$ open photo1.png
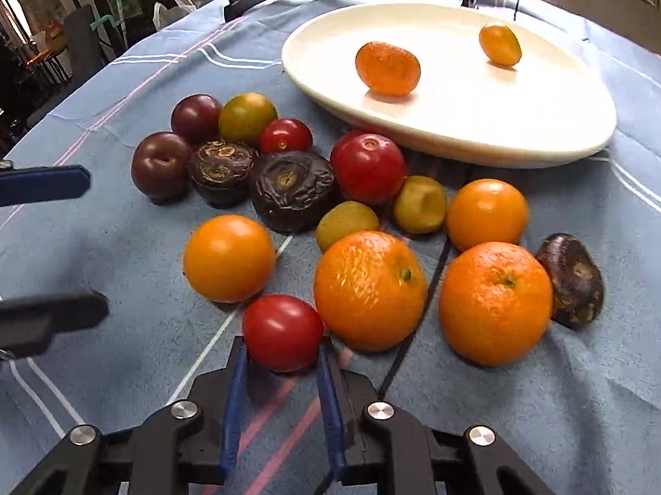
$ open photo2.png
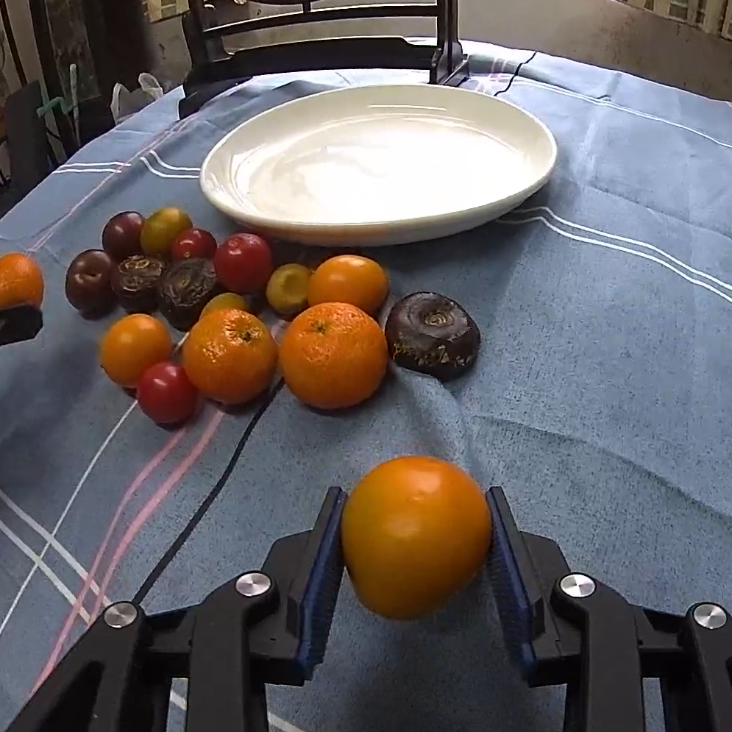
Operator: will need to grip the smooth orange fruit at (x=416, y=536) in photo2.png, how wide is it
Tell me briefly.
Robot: 3.8 centimetres, roughly.
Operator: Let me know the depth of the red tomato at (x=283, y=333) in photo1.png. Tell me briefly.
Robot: The red tomato at (x=283, y=333) in photo1.png sits about 11.5 centimetres away.
